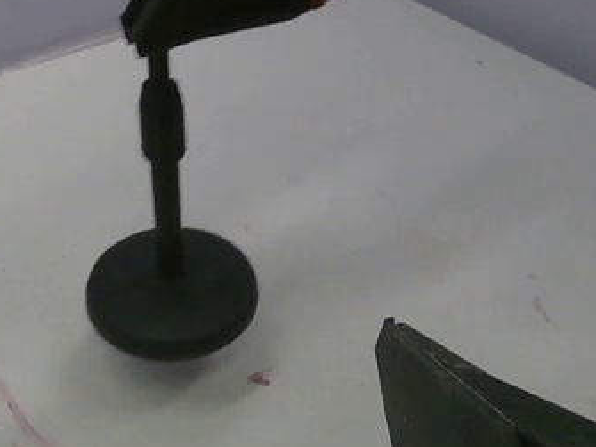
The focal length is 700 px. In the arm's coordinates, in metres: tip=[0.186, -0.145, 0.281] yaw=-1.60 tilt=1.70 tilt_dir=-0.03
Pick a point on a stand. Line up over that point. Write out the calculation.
Stand: at (171, 291)
Where the gripper would land: below the picture
Error right in the picture ~ -0.014 m
Error up in the picture ~ 0.212 m
Picture right, in the arm's axes = (cos(yaw), sin(yaw)) = (cos(-1.60), sin(-1.60)) = (-0.029, -1.000)
Picture up, in the arm's axes = (-sin(yaw), cos(yaw)) = (1.000, -0.029)
Move = error right * picture right + error up * picture up = -0.014 * (-0.029, -1.000) + 0.212 * (1.000, -0.029) = (0.212, 0.008) m
Goal = tip + move = (0.186, -0.145) + (0.212, 0.008) = (0.398, -0.137) m
Distance to move = sqrt(0.212**2 + 0.008**2) = 0.212 m
Lined up before the move (within 0.02 m)? 0.212 >= 0.02, so no
